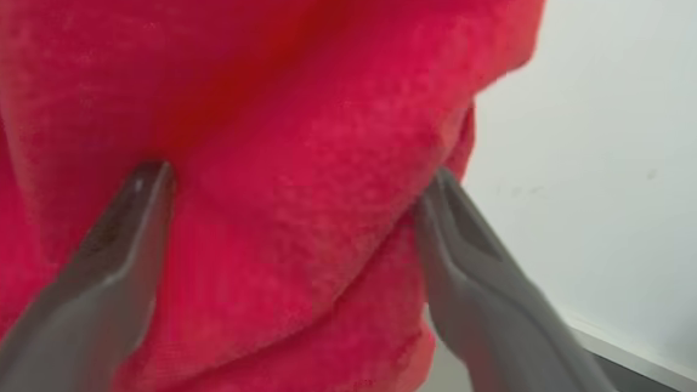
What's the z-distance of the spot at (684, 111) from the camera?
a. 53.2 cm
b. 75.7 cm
a. 53.2 cm
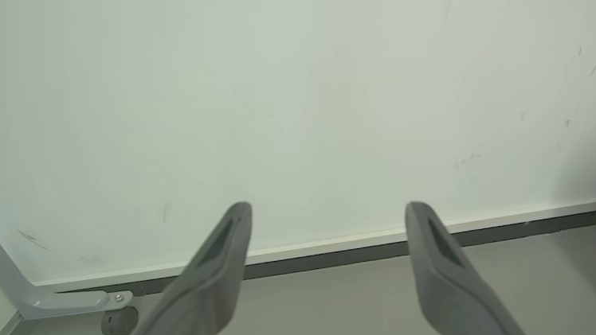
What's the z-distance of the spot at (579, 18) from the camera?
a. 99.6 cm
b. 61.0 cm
b. 61.0 cm
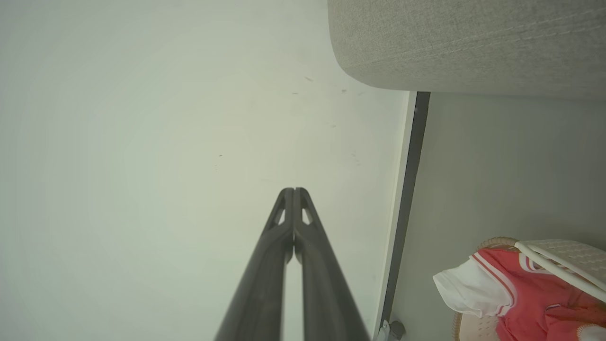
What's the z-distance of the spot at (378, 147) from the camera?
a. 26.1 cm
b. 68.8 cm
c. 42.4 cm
b. 68.8 cm
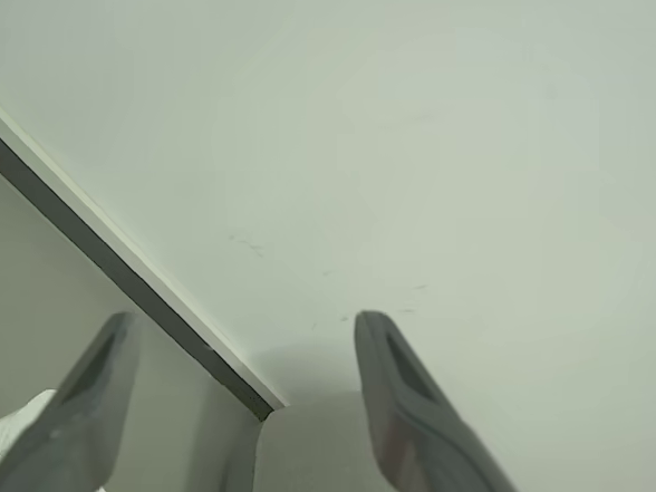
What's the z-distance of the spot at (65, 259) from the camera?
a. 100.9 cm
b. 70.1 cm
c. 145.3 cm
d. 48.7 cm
b. 70.1 cm
